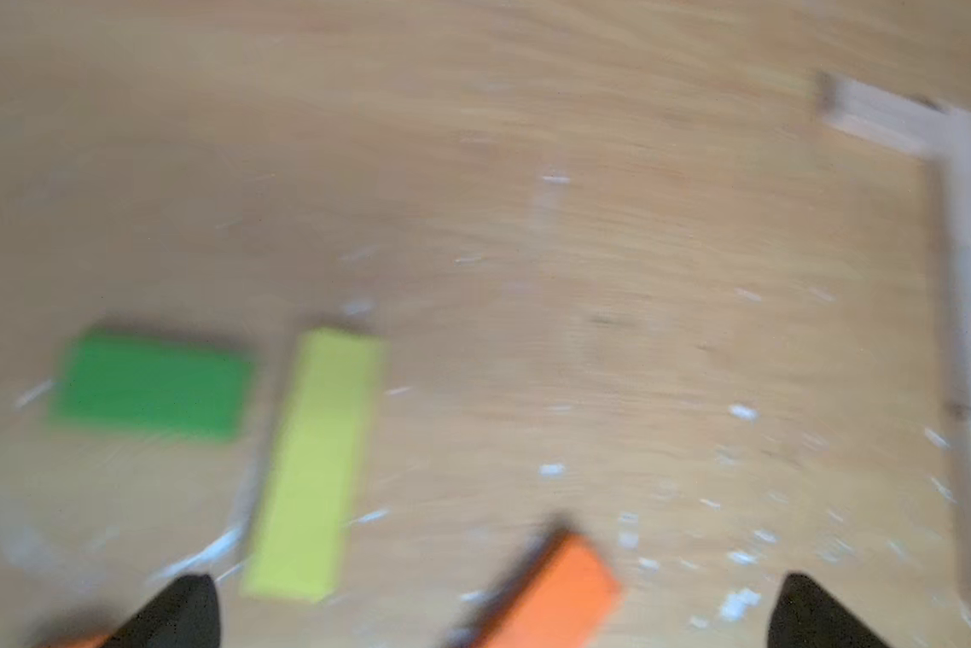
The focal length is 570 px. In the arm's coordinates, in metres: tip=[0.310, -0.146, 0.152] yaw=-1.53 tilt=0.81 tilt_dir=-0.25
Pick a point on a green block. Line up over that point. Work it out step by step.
Green block: at (150, 385)
Spot straight below the gripper: (378, 527)
Error right in the image: about -0.085 m
Error up in the image: about 0.049 m
Image right, in the arm's axes = (cos(yaw), sin(yaw)) = (cos(-1.53), sin(-1.53)) = (0.041, -0.999)
Image up, in the arm's axes = (-sin(yaw), cos(yaw)) = (0.999, 0.041)
Move = error right * image right + error up * image up = -0.085 * (0.041, -0.999) + 0.049 * (0.999, 0.041) = (0.045, 0.087) m
New position = tip + move = (0.310, -0.146) + (0.045, 0.087) = (0.355, -0.059) m
Length of the move = sqrt(0.045^2 + 0.087^2) = 0.098 m
Lined up to begin with (within 0.02 m)? 0.098 >= 0.02, so no
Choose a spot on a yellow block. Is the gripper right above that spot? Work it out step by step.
Yellow block: at (293, 563)
Spot straight below the gripper: (378, 527)
Error right in the image: about -0.031 m
Error up in the image: about -0.010 m
Image right, in the arm's axes = (cos(yaw), sin(yaw)) = (cos(-1.53), sin(-1.53)) = (0.041, -0.999)
Image up, in the arm's axes = (-sin(yaw), cos(yaw)) = (0.999, 0.041)
Move = error right * image right + error up * image up = -0.031 * (0.041, -0.999) + (-0.010) * (0.999, 0.041) = (-0.011, 0.031) m
New position = tip + move = (0.310, -0.146) + (-0.011, 0.031) = (0.299, -0.115) m
Length of the move = sqrt((-0.011)^2 + 0.031^2) = 0.033 m
Lined up (within 0.02 m)? 0.033 >= 0.02, so no
